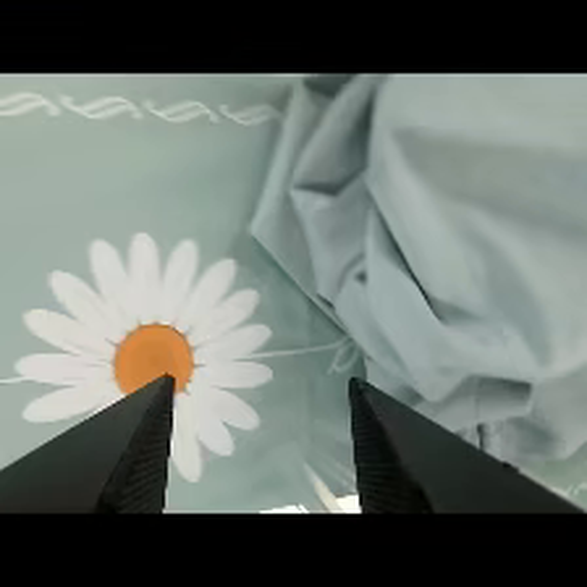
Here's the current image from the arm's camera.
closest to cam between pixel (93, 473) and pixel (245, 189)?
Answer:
Pixel (93, 473)
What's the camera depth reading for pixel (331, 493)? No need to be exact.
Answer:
34 cm
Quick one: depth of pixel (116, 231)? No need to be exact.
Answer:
28 cm
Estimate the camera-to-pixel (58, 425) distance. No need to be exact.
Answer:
28 cm
